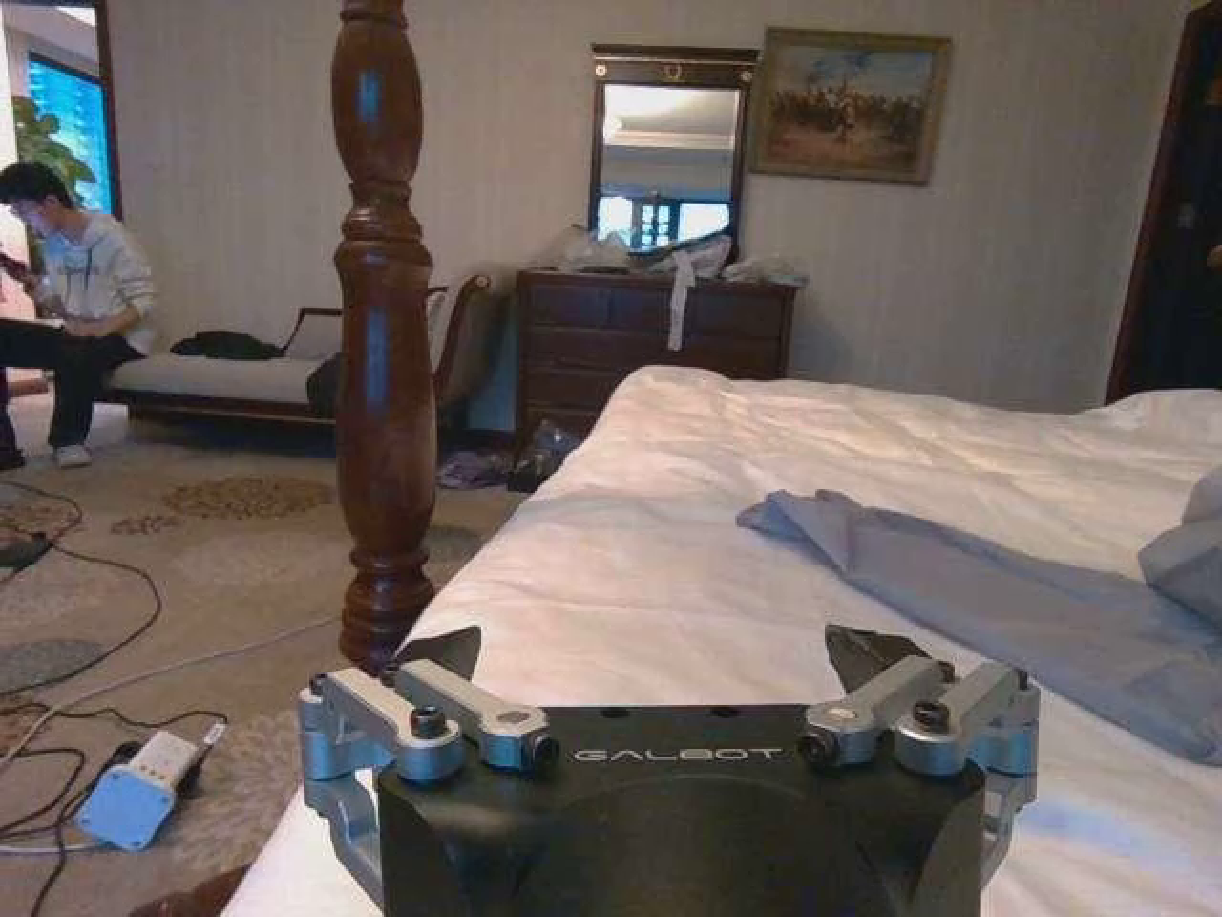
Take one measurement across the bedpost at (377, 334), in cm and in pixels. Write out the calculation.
Actual span ≈ 7.5 cm
Edge pixels: (345, 335), (427, 334)
Span in the image = √((427 − 345)² + (335 − 334)²) = 82 px
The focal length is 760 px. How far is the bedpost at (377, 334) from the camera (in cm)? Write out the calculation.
Distance from the camera = focal length × actual span ÷ span in the image = 760 × 7.5 ÷ 82 = 69.5 cm
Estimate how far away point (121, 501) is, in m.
2.565
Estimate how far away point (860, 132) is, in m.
3.397
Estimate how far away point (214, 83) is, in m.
3.595
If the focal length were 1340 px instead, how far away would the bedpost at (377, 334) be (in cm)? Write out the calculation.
Distance from the camera = focal length × actual span ÷ span in the image = 1340 × 7.5 ÷ 82 = 122.6 cm
